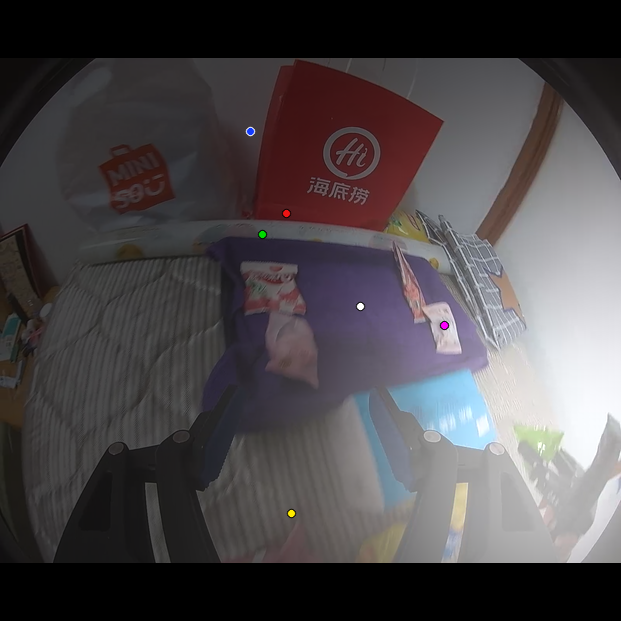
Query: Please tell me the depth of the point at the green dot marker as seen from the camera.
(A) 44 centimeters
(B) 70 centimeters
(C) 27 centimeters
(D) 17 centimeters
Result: C
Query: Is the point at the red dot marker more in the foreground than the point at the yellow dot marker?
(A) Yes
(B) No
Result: B
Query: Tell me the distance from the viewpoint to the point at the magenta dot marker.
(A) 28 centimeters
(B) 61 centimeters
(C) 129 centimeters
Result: A
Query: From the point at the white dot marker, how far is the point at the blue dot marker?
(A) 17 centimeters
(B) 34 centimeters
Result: B
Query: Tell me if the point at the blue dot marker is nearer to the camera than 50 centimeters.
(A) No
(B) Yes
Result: B
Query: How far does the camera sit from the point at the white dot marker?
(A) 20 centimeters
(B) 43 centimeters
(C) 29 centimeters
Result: C
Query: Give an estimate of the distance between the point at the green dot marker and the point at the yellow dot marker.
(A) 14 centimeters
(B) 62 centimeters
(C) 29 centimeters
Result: C
